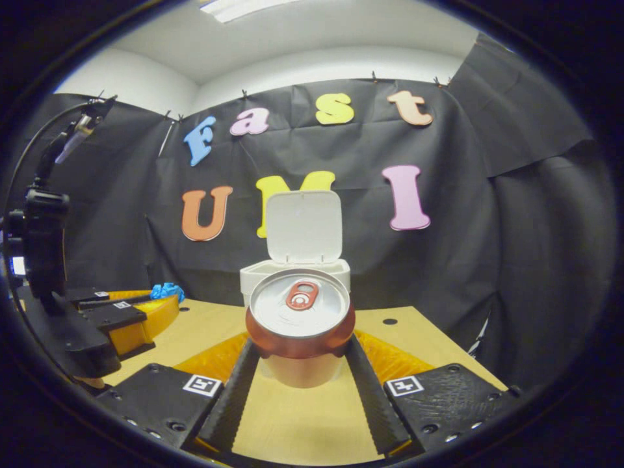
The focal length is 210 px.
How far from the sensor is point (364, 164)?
0.823 metres

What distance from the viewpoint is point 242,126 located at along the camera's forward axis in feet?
3.129

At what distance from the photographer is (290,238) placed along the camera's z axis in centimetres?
52.1

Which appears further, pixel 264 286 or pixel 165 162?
pixel 165 162

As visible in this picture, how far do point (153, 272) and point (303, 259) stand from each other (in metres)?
1.007

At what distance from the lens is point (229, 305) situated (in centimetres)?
86.6

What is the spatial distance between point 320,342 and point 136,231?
4.106 feet

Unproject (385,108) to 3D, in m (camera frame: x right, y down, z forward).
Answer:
(0.367, -0.708, 0.805)

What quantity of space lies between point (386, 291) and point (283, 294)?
76.6 centimetres

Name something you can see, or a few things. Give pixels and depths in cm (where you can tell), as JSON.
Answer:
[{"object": "bin", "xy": [252, 276], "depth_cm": 33.0}, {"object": "paper", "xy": [166, 291]}, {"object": "red pop can", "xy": [299, 316], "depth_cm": 10.1}]

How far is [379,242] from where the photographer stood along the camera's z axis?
777mm

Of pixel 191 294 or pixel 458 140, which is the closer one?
pixel 458 140

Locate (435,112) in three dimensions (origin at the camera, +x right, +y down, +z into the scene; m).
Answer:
(0.608, -0.689, 0.713)

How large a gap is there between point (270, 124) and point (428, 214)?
35.52 inches

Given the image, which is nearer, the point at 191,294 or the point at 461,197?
the point at 461,197

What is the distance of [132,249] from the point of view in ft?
2.671

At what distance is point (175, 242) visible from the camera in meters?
0.941

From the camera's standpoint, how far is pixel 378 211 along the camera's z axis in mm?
785
